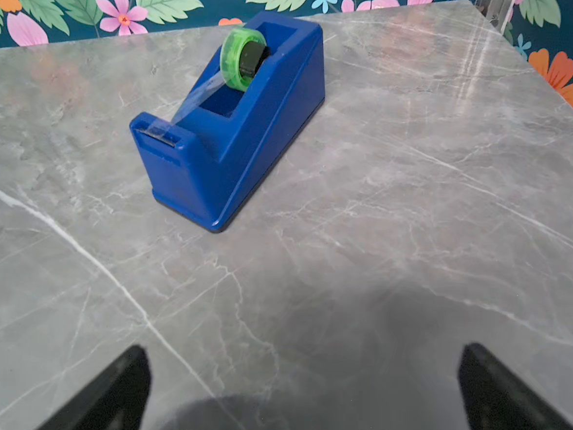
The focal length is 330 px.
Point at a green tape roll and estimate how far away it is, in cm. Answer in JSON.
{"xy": [243, 35], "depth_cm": 21.7}
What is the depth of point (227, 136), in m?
0.199
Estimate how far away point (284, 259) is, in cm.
20.2
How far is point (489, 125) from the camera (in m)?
0.271
